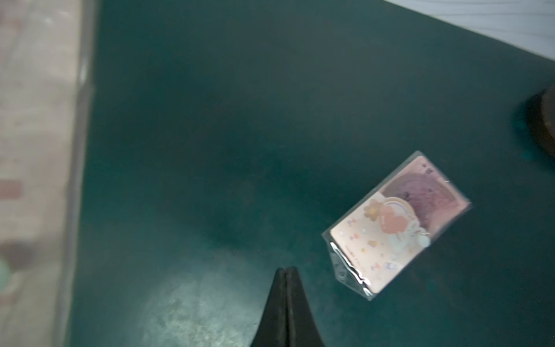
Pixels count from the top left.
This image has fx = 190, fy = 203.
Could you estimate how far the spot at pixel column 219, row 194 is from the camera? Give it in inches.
10.3
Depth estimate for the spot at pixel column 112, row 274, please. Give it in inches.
9.4
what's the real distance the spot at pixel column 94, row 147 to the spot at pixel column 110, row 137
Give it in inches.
0.9
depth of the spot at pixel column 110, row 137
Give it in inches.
11.1
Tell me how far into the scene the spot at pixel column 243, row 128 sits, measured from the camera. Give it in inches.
11.3
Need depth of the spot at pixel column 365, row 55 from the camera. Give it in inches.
12.7
